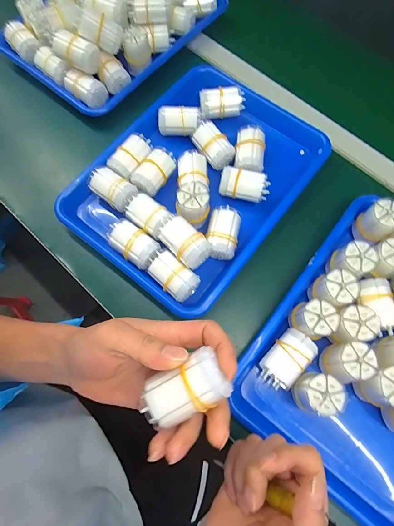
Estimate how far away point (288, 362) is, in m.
0.33
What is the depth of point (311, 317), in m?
0.32
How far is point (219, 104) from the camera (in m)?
0.44
